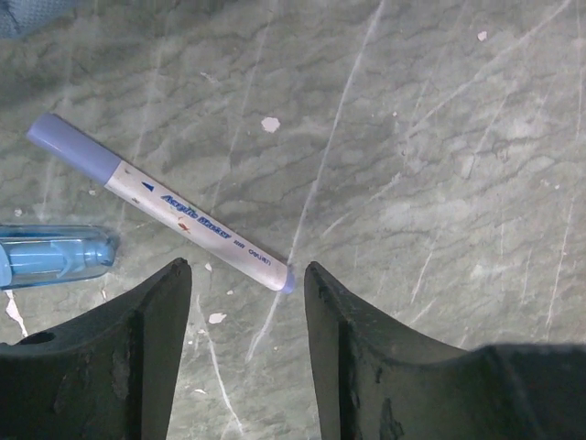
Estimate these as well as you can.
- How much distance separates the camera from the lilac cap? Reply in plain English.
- The camera is 14.2 cm from the lilac cap.
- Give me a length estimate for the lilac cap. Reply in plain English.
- Roughly 3.1 cm.
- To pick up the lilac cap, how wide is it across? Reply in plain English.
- roughly 1.2 cm
